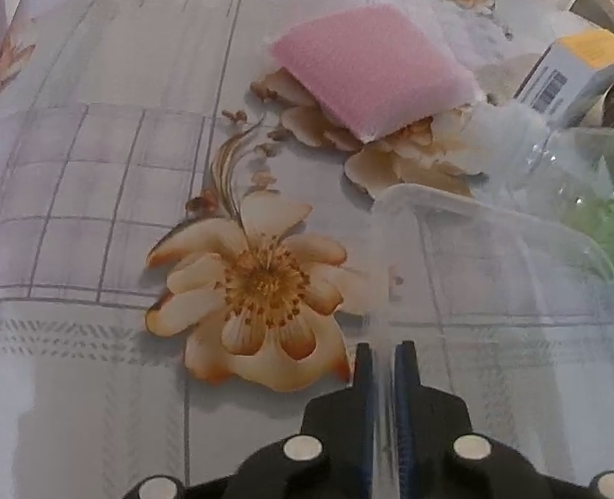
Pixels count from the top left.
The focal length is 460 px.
### Is the spot at pixel (105, 277) less than 0.37 m from the camera?
yes

### Depth reading at the spot at pixel (93, 261)?
0.16 m

### How much distance separates the camera from the spot at pixel (167, 139)?
0.20 m

### I need to know: is the spot at pixel (13, 346) over 0.087 m from the camera?
yes

